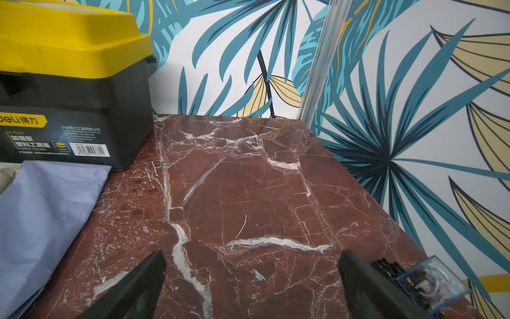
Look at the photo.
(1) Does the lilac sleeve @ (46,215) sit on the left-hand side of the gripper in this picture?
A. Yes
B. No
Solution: A
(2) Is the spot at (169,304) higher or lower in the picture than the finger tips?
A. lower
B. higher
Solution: A
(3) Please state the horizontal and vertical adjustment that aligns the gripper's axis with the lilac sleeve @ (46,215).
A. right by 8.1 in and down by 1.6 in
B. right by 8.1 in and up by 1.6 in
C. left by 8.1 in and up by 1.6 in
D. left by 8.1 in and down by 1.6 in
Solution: D
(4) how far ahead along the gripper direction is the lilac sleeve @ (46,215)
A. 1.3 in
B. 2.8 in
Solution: B
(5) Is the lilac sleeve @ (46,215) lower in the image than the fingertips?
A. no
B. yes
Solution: A
